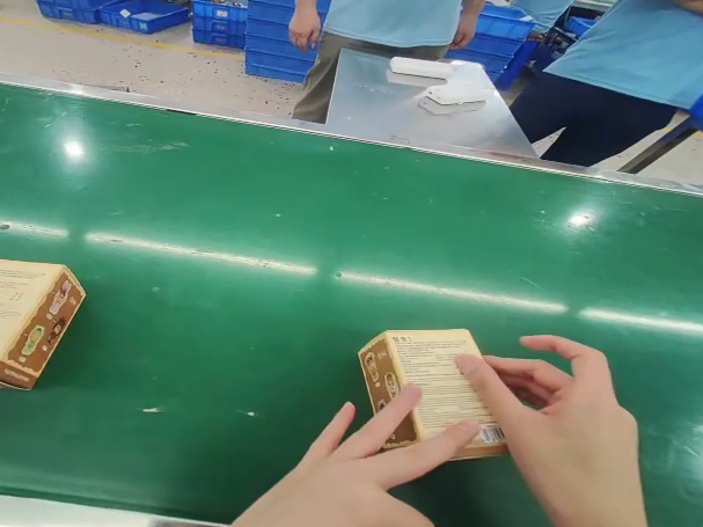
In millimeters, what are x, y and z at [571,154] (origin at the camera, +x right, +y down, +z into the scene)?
(700, -474, 1270)

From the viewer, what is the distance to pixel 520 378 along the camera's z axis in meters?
0.316

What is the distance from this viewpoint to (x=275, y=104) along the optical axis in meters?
1.930

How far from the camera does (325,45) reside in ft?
3.285

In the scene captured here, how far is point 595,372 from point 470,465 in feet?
0.456

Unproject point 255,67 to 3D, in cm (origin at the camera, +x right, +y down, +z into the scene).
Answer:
(-58.5, -161.9, 202.5)

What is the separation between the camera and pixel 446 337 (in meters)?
0.324

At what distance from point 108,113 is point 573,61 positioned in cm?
118.3

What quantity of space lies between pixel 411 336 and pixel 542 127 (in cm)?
125.8

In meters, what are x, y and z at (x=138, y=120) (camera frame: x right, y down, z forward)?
(-0.323, -0.288, 0.484)

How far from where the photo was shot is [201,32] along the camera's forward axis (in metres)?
2.203

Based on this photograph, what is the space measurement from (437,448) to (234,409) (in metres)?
0.148

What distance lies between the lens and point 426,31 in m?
0.911

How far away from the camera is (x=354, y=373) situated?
1.156 feet

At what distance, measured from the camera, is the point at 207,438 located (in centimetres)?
28.4

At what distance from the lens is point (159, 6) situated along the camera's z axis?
7.412 ft

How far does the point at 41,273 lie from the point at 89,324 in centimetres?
8.2

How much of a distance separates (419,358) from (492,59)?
251.7 cm
